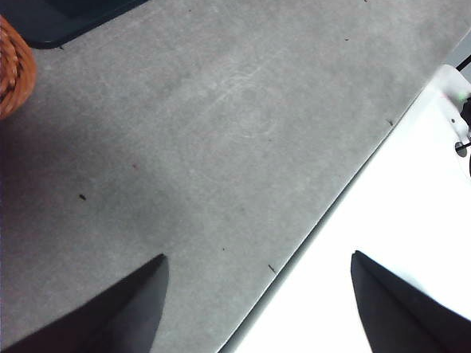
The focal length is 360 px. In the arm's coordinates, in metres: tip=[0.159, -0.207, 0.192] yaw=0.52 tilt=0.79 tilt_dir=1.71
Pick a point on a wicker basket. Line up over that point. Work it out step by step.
Wicker basket: pixel (18, 69)
Going straight down, the gripper lands at: (183, 290)
Error right in the image ≈ -0.116 m
Error up in the image ≈ 0.117 m
Image right, in the arm's axes = (cos(yaw), sin(yaw)) = (cos(0.52), sin(0.52)) = (0.868, 0.497)
Image up, in the arm's axes = (-sin(yaw), cos(yaw)) = (-0.497, 0.868)
Move = error right × image right + error up × image up = -0.116 × (0.868, 0.497) + 0.117 × (-0.497, 0.868) = (-0.159, 0.044) m
Goal = tip + move = (0.159, -0.207) + (-0.159, 0.044) = (0.000, -0.163) m
Length of the move = √((-0.159)² + 0.044²) = 0.165 m
Lined up already (within 0.02 m)? 0.165 ≥ 0.02, so no
